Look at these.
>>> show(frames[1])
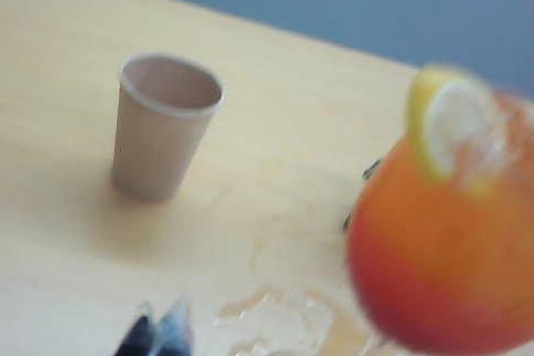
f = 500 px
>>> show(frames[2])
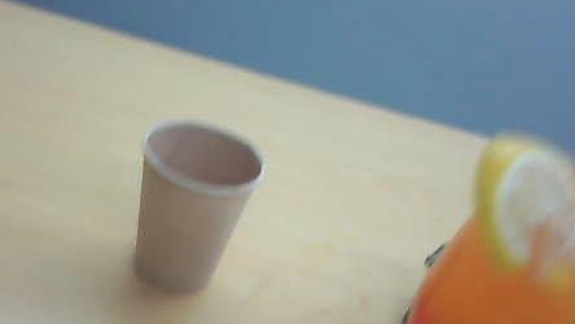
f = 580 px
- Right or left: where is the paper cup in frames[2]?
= left
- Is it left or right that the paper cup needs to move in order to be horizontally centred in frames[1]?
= right
